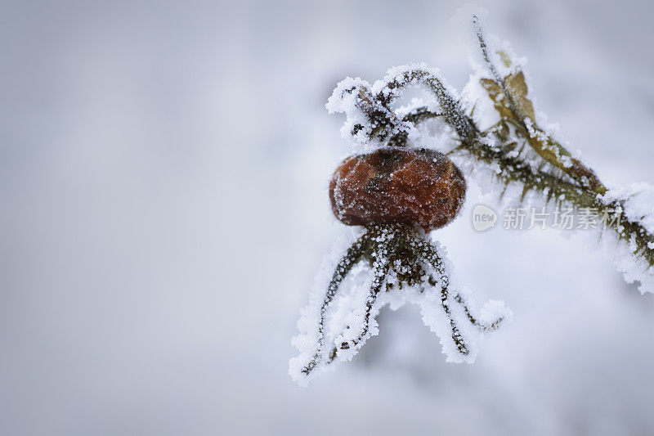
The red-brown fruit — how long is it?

2.2 centimetres

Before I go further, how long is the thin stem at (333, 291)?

2.5 centimetres

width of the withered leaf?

0.8 centimetres

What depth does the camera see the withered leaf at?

10.7 centimetres

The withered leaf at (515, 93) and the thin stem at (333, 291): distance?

4.5 centimetres

